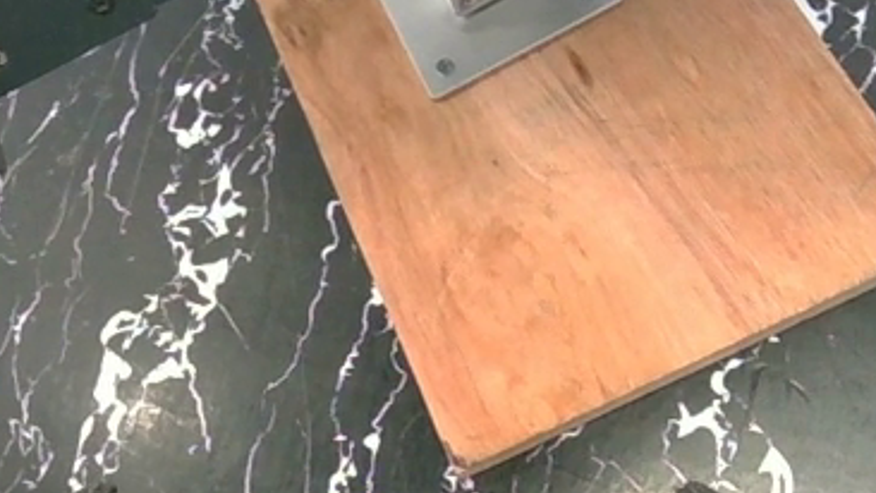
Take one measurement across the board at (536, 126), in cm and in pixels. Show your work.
Physical span ≈ 22.0 cm
Edges: (347, 215), (796, 6)
Span in the image = √((796 − 347)² + (215 − 6)²) = 495 px
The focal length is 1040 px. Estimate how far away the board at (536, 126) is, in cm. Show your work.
Depth = focal length × physical span / span in the image = 1040 × 22.0 / 495 = 46.2 cm
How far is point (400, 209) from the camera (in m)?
0.479
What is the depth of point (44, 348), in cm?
52.7
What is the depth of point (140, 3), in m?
0.198
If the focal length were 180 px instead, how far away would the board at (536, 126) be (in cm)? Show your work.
Depth = focal length × physical span / span in the image = 180 × 22.0 / 495 = 8.0 cm
